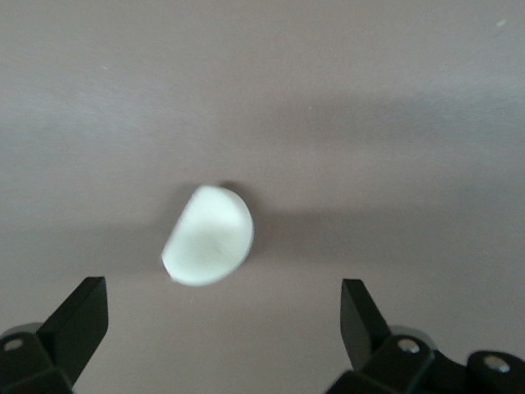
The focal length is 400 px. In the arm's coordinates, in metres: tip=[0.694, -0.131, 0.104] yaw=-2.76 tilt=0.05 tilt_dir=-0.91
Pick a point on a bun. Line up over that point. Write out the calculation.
Bun: pixel (209, 235)
Spot straight below the gripper: (234, 242)
Offset right in the picture ≈ -0.016 m
Offset up in the picture ≈ 0.005 m
Picture right, in the arm's axes = (cos(yaw), sin(yaw)) = (cos(-2.76), sin(-2.76)) = (-0.928, -0.372)
Picture up, in the arm's axes = (-sin(yaw), cos(yaw)) = (0.372, -0.928)
Move = offset right · picture right + offset up · picture up = -0.016 · (-0.928, -0.372) + 0.005 · (0.372, -0.928) = (0.017, 0.001) m
New position = tip + move = (0.694, -0.131) + (0.017, 0.001) = (0.711, -0.130) m
Distance to move = √(0.017² + 0.001²) = 0.017 m
Lined up to begin with (within 0.02 m)? 0.017 < 0.02, so yes
